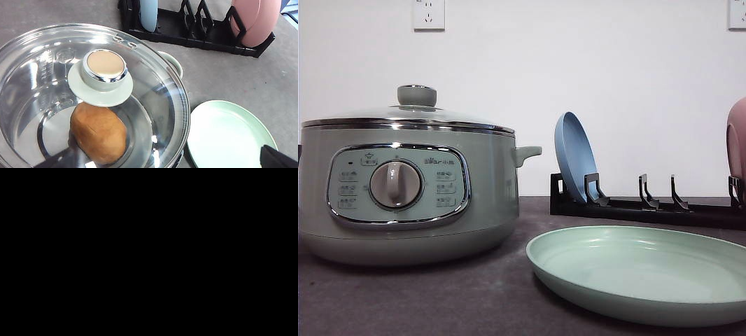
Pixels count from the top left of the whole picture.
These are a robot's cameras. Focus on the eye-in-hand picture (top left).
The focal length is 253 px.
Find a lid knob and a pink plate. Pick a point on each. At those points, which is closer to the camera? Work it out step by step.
Lid knob: pixel (103, 67), depth ≈ 26.7 cm
Pink plate: pixel (256, 5), depth ≈ 63.1 cm
Comparison: 26.7 < 63.1
Closer to the camera: lid knob
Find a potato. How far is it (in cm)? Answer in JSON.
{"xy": [97, 133], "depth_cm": 32.4}
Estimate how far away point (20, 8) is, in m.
0.541
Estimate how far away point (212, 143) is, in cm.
50.6
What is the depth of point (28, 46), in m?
0.320
